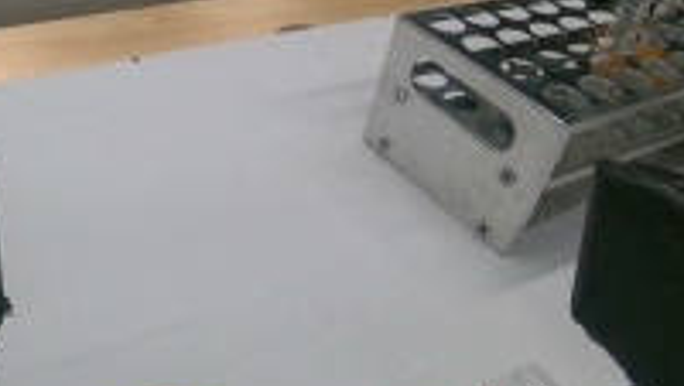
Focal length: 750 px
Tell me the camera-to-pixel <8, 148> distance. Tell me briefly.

About 34.0 cm from the camera.

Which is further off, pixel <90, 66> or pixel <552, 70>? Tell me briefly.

My answer is pixel <90, 66>.

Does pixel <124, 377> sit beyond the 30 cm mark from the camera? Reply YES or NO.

NO

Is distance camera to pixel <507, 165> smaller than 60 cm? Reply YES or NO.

YES

